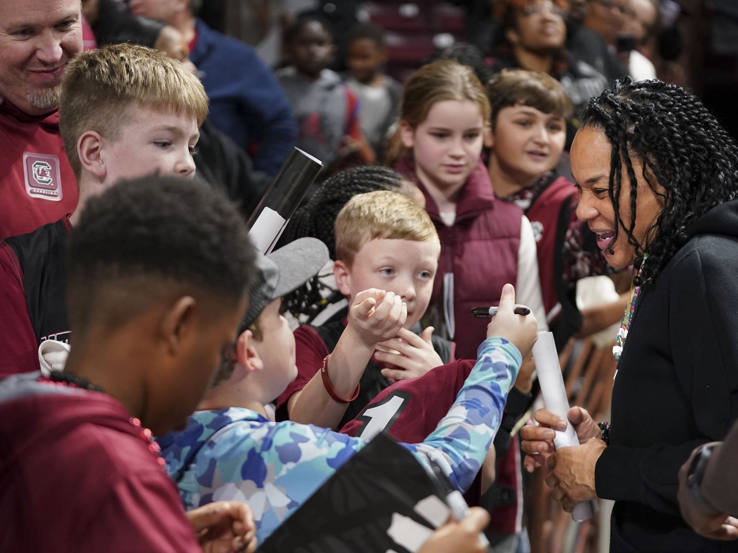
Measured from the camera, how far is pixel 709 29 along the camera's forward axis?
7.57 meters

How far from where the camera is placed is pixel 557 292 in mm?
3346

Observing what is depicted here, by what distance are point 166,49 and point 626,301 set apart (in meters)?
2.19

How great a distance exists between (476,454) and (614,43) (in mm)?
4677

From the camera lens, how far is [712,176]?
2.01 meters

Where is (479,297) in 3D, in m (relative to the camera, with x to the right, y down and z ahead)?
(0.37, 0.07, 3.15)

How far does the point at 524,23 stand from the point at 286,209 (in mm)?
2486

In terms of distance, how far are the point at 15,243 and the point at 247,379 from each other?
0.79m

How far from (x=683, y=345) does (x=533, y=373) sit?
1.20m

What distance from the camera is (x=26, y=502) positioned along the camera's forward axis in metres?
1.24

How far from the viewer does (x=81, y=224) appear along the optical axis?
1.43 meters

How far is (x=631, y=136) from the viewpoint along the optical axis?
2058mm

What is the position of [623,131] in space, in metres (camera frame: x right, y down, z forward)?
(0.57, -0.32, 2.06)

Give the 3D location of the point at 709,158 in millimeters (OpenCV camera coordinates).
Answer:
(744, -258, 2023)

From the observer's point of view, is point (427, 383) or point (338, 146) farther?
point (338, 146)

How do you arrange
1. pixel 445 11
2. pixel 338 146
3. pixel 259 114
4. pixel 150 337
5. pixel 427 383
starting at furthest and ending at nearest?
pixel 445 11
pixel 338 146
pixel 259 114
pixel 427 383
pixel 150 337

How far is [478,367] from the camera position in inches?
74.7

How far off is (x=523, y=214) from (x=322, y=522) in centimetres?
207

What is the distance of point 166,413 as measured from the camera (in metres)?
1.42

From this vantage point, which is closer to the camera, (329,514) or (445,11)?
(329,514)

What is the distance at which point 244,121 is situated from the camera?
4.67 metres

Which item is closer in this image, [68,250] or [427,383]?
[68,250]

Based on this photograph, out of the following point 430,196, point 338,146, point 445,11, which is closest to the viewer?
point 430,196
